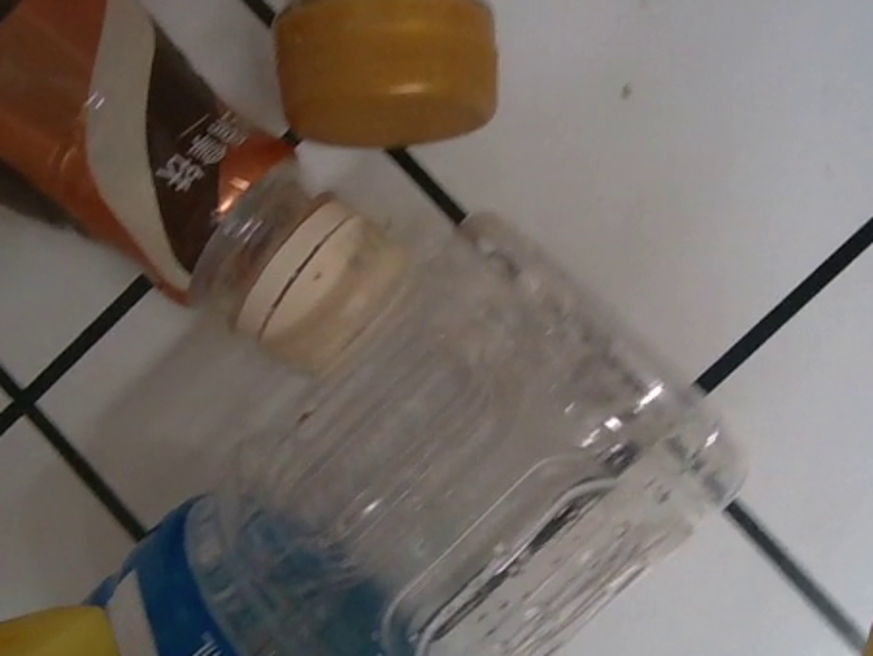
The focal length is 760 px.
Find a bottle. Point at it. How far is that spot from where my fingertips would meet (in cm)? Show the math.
Where the fingertips would meet: at (490, 646), depth ~ 9.4 cm
Bottle: at (381, 37), depth ~ 12.5 cm
Ahead = object depth - fingertip depth = 12.5 - 9.4 = 3.1 cm
Right of the fingertips ~ -1.7 cm
Down from the fingertips ~ -8.9 cm
Distance = sqrt(ahead**2 + right**2 + down**2) = sqrt(3.1**2 + (-1.7)**2 + (-8.9)**2) = 9.6 cm
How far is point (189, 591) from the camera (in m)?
0.11
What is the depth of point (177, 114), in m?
0.13
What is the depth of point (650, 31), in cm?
16.1
